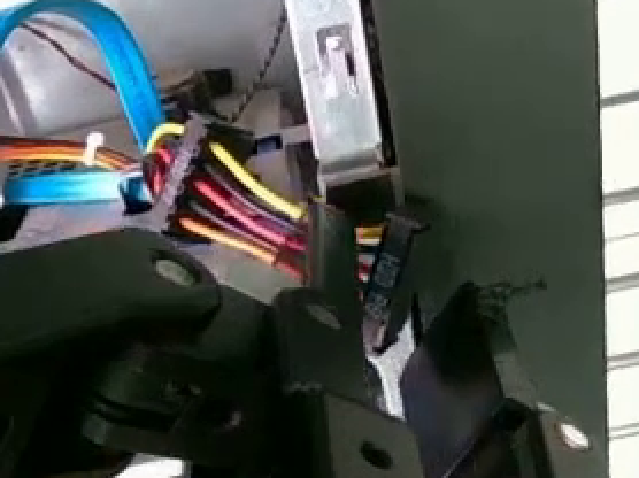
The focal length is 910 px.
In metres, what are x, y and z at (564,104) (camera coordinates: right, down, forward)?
(0.041, -0.022, 0.154)

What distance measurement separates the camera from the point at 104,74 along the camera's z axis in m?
0.318

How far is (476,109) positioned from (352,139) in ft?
0.070

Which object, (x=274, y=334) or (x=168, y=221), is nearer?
(x=274, y=334)

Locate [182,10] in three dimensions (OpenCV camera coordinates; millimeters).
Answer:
(-45, -75, 313)

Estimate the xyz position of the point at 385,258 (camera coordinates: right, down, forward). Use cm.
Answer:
(1.1, 0.4, 15.4)

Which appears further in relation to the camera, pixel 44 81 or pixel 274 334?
pixel 44 81

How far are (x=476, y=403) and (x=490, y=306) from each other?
2.1 centimetres

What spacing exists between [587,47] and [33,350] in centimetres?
10.3

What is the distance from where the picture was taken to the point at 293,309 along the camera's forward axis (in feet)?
0.384

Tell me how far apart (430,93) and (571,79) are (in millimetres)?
23

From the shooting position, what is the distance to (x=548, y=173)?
16.0 cm

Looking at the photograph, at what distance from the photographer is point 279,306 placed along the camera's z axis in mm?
117

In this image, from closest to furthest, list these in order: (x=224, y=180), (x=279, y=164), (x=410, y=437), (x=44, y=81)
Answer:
(x=410, y=437) < (x=224, y=180) < (x=279, y=164) < (x=44, y=81)

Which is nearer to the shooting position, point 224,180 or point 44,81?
point 224,180

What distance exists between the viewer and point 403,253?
0.499ft

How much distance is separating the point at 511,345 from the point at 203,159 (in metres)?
0.068

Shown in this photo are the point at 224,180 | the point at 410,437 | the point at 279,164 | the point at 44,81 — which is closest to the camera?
the point at 410,437

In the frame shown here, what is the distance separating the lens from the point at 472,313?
14.7 centimetres

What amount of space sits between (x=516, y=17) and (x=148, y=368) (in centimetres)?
8.4

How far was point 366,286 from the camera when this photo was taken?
155 mm

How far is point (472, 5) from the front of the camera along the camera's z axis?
14.7 centimetres

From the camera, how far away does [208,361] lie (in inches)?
4.15
